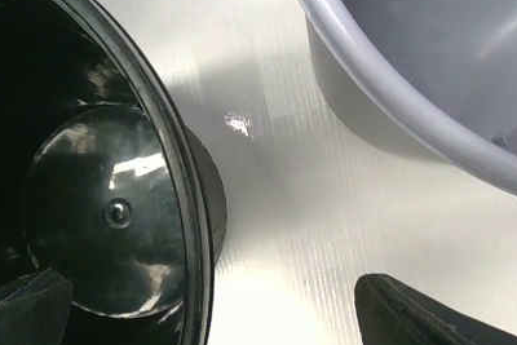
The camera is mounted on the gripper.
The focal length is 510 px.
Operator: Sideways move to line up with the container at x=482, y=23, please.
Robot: 20.5 cm to the right
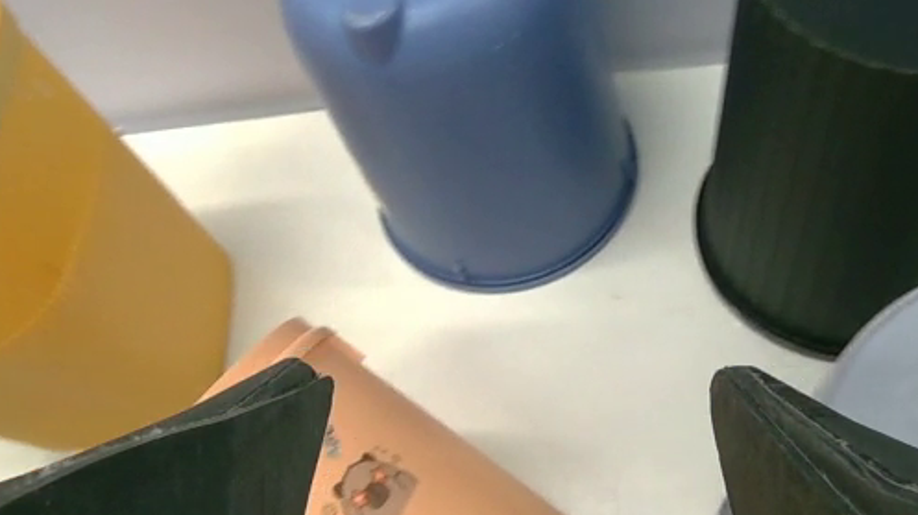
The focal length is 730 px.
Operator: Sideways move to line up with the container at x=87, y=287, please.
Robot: 29.4 cm to the left
